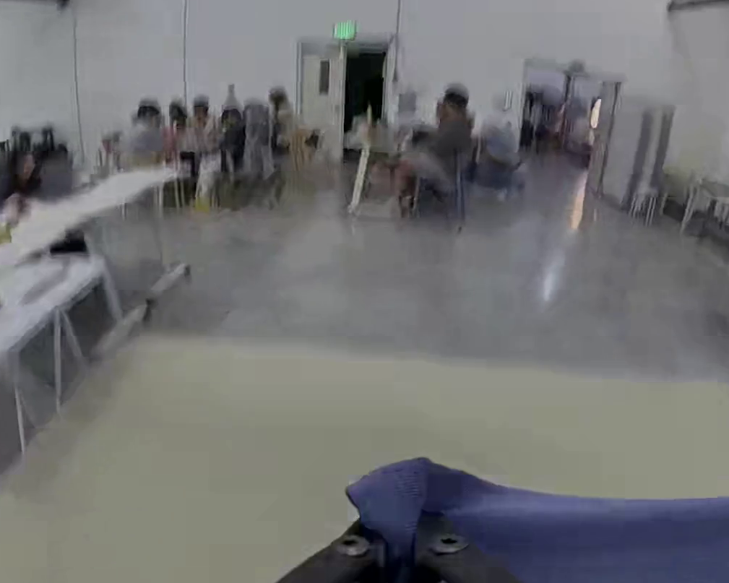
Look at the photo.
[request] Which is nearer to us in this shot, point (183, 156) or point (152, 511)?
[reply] Point (152, 511)
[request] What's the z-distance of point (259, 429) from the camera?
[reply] 0.85 metres
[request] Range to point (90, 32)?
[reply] 5.64 metres
